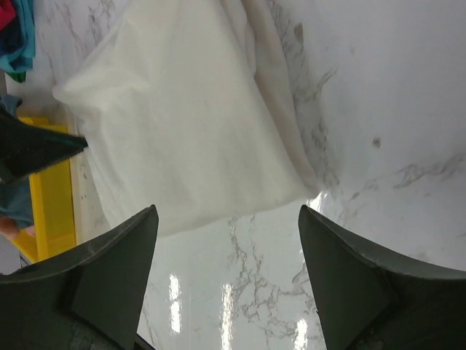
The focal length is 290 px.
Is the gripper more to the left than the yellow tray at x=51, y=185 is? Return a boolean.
false
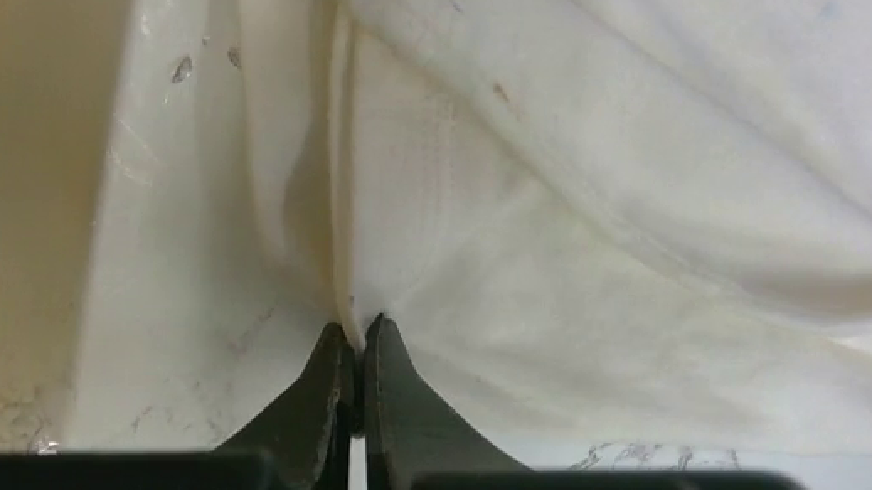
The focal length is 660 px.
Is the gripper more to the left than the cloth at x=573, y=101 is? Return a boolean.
true
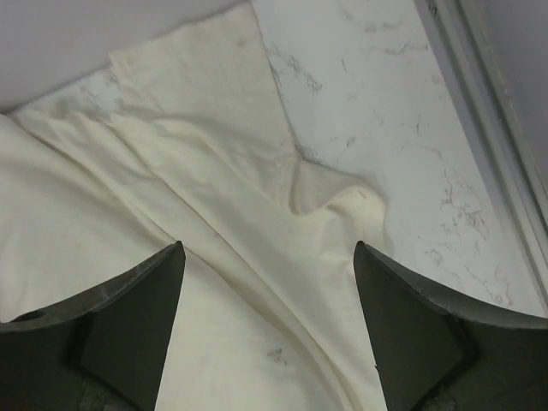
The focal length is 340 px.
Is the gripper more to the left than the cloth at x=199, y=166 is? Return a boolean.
false
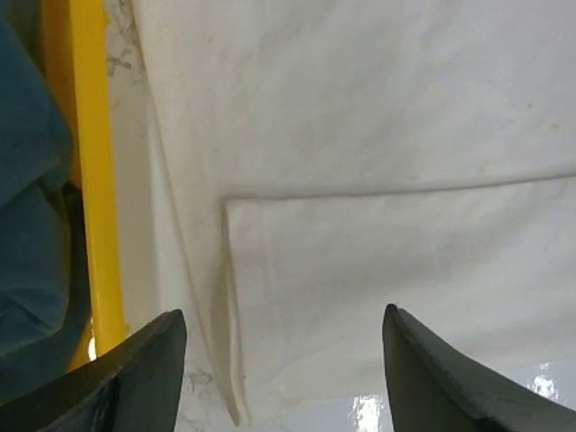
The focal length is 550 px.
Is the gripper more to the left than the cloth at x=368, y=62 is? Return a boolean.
true
